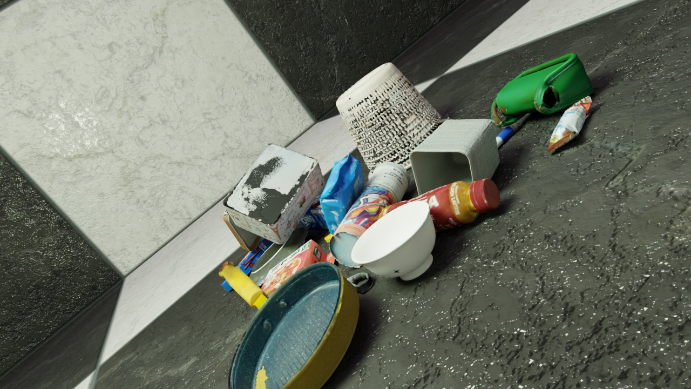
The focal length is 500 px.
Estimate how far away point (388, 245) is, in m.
0.600
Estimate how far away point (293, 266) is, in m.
0.807
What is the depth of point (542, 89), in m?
0.733
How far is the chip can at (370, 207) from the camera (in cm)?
82.0
